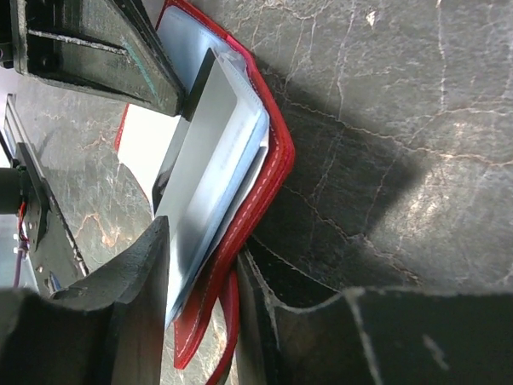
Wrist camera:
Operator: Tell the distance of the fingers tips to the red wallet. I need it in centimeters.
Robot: 3.2 centimeters
